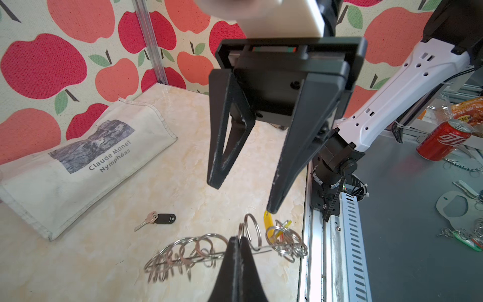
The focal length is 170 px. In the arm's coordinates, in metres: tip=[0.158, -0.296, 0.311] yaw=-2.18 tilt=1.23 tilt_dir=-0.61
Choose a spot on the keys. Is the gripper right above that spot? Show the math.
Keys: at (159, 220)
Going straight down, the gripper lands at: (236, 298)
Error right in the image ≈ -0.177 m
Error up in the image ≈ 0.134 m
Image right, in the arm's axes = (cos(yaw), sin(yaw)) = (cos(-2.18), sin(-2.18)) = (-0.572, -0.820)
Image up, in the arm's axes = (-sin(yaw), cos(yaw)) = (0.820, -0.572)
Move = error right · image right + error up · image up = -0.177 · (-0.572, -0.820) + 0.134 · (0.820, -0.572) = (0.211, 0.068) m
New position = tip + move = (0.158, -0.296) + (0.211, 0.068) = (0.369, -0.228) m
Length of the move = √(0.211² + 0.068²) = 0.222 m
Lined up (within 0.02 m)? 0.222 ≥ 0.02, so no
